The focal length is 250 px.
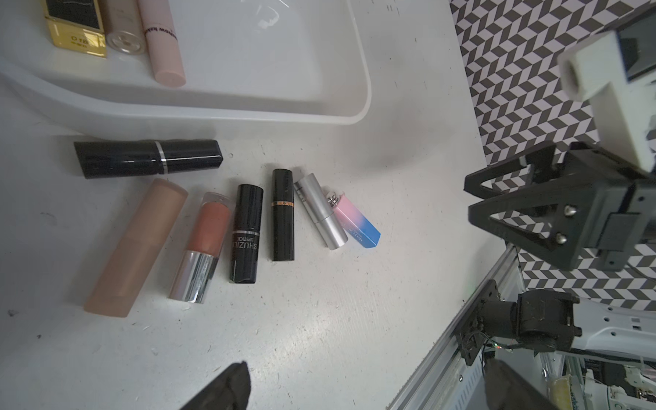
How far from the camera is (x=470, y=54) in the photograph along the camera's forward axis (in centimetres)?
63.4

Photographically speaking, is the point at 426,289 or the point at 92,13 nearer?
the point at 92,13

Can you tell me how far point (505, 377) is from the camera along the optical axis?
6.9 centimetres

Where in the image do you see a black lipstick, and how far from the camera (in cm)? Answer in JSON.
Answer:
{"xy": [148, 158], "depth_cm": 18.2}

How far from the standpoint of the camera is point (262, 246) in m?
0.23

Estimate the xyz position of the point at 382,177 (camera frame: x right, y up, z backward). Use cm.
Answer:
(8.1, 3.6, -35.5)

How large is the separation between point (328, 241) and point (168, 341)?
153mm

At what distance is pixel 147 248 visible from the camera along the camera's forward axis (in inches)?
6.86

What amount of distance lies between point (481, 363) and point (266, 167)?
49.5 centimetres

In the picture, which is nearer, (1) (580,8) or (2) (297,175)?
(2) (297,175)

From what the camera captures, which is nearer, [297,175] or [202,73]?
[202,73]

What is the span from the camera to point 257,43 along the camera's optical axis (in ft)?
0.89

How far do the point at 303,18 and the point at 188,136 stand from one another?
0.20 metres

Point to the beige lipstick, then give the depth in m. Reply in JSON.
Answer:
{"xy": [135, 246], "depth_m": 0.172}

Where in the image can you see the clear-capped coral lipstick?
(203, 246)

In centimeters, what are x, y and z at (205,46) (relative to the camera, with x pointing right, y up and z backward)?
(-10.4, 12.7, -23.8)

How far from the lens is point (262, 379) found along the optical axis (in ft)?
0.69

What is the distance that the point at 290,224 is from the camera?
0.781 feet

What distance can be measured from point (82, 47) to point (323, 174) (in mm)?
197

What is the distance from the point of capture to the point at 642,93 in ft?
0.44
